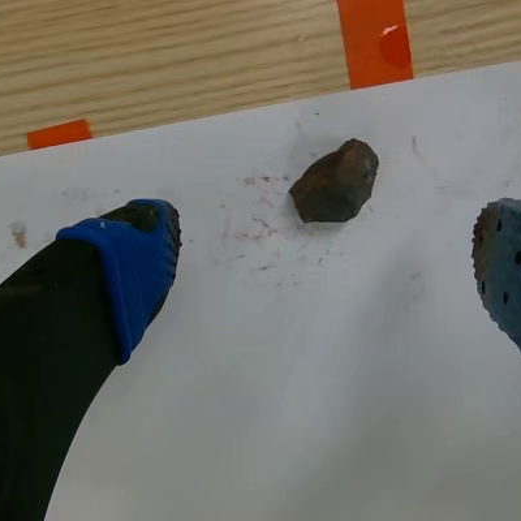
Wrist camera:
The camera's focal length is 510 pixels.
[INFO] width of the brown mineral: 2.0 centimeters
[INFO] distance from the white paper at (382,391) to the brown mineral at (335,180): 7.9 centimeters
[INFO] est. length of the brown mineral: 2.9 centimeters
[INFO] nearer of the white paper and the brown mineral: The brown mineral
